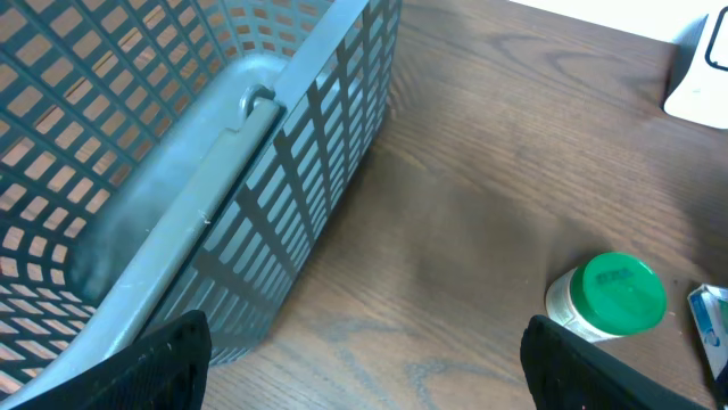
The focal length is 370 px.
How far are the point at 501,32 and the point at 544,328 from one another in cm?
56.5

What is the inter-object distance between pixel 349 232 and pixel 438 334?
5.63 inches

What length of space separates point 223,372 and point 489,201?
1.112 feet

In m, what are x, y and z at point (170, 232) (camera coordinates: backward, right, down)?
(-0.132, -0.071, 0.010)

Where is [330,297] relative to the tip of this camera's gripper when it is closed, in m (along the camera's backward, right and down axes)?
(-0.295, -0.037, 0.063)

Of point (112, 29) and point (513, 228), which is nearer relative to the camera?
point (112, 29)

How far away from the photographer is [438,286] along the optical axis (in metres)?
0.391

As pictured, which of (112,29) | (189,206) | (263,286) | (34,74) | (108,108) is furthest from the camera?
(108,108)

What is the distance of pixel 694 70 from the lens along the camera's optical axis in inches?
16.66

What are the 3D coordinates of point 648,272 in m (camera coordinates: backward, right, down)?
(-0.304, 0.235, 0.056)

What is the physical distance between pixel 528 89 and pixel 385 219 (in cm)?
27.2

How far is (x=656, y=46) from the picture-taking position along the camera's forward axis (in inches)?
20.47

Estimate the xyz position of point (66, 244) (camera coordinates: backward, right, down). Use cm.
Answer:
(-39.6, -32.6, 4.2)

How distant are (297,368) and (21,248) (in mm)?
289

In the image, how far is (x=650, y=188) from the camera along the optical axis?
1.403 ft

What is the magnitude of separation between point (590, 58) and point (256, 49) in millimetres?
463

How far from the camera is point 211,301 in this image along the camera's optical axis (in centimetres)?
19.8

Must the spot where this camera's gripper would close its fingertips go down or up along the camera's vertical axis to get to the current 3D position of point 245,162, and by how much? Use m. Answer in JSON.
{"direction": "up", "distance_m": 0.051}

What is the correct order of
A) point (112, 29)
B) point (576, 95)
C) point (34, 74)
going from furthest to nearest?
point (576, 95)
point (112, 29)
point (34, 74)

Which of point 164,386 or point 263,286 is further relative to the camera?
point 263,286

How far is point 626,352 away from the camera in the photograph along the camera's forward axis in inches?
14.00

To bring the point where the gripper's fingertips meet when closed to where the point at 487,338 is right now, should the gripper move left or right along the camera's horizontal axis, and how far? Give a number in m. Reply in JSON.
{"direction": "right", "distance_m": 0.121}

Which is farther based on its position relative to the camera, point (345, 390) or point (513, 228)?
point (513, 228)

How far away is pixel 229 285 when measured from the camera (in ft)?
0.694

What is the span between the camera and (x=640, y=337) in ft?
1.182

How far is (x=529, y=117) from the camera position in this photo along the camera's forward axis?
18.79 inches

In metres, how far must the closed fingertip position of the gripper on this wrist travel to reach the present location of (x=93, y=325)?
0.091
